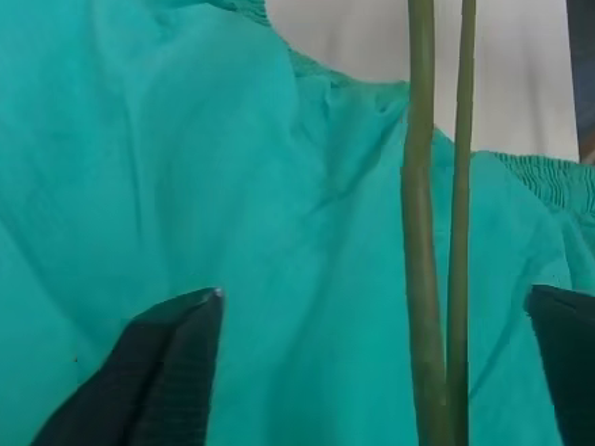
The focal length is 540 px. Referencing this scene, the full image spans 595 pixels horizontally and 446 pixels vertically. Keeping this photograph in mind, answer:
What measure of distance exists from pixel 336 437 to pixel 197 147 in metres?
0.099

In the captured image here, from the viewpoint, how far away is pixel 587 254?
0.715 feet

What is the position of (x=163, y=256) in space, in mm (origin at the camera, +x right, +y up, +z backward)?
(-38, -10, -156)

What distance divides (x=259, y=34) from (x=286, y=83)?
0.074ft

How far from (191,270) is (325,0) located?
23.5 cm

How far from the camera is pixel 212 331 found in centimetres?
9.8

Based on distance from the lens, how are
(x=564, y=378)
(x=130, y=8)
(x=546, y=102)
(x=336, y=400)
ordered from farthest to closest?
1. (x=546, y=102)
2. (x=130, y=8)
3. (x=336, y=400)
4. (x=564, y=378)

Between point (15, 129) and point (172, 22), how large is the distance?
0.069 meters

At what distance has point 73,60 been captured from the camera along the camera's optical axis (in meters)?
0.182

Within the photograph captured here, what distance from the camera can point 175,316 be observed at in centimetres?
8.4

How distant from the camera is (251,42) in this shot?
207mm

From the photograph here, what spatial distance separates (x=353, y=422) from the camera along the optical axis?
0.465ft

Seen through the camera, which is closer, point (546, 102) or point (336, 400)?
point (336, 400)

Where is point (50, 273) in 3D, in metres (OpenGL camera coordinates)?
(-0.067, -0.014, -0.149)

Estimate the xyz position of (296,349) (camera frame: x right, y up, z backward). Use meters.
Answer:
(0.000, -0.036, -0.152)

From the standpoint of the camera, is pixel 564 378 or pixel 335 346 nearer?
pixel 564 378

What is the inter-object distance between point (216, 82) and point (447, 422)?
0.152 metres

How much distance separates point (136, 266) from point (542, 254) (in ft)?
0.498

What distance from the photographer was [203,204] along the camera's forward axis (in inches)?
6.56

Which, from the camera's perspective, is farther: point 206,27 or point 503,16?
point 503,16

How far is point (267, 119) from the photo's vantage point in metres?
0.193

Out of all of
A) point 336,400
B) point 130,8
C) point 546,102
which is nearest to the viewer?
point 336,400

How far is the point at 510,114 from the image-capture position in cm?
32.0
